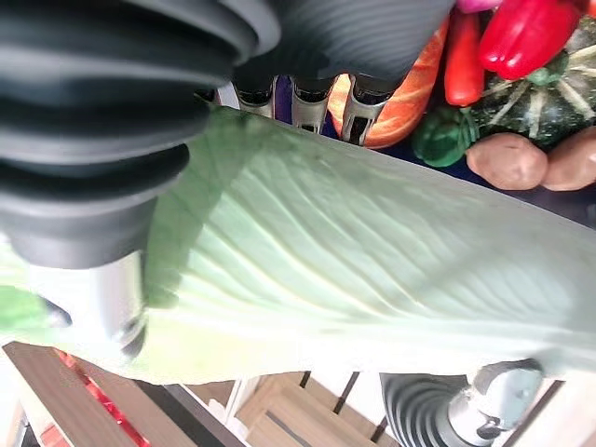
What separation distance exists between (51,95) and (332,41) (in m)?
0.065

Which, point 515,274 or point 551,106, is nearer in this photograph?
point 515,274

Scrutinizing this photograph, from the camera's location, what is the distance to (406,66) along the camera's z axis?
0.092 m

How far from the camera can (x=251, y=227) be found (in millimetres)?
92

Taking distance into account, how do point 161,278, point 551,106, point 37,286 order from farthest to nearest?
point 551,106 → point 161,278 → point 37,286

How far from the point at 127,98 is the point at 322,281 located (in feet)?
0.229

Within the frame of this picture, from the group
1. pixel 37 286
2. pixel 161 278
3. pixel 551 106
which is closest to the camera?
pixel 37 286

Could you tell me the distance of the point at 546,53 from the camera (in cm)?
32.2

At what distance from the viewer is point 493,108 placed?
1.349 feet

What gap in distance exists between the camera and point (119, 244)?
6.2 cm

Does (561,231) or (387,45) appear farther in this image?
(561,231)

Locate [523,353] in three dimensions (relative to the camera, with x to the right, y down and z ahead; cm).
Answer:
(9.3, 4.5, 11.5)

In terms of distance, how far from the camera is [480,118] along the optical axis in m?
0.425

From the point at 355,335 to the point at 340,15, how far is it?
92 millimetres

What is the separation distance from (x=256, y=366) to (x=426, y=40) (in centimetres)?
11.9

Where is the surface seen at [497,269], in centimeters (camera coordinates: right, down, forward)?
(7.5, 1.1, 10.4)

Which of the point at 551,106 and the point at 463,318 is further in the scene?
the point at 551,106

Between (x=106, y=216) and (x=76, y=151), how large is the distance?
14 millimetres

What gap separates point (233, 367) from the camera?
0.112 metres

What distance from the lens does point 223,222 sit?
0.300ft

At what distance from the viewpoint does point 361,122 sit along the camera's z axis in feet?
0.446

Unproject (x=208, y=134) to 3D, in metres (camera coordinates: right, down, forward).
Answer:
(-0.024, -0.032, 0.094)
